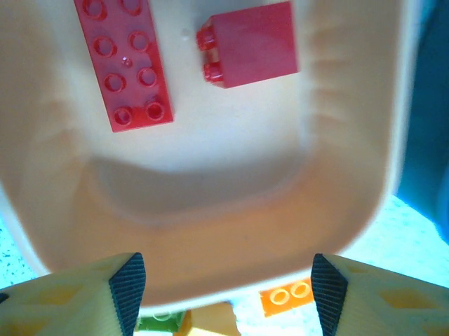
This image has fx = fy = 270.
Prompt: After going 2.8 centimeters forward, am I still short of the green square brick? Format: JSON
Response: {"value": true}

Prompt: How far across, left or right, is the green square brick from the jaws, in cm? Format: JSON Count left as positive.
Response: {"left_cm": 4.3}

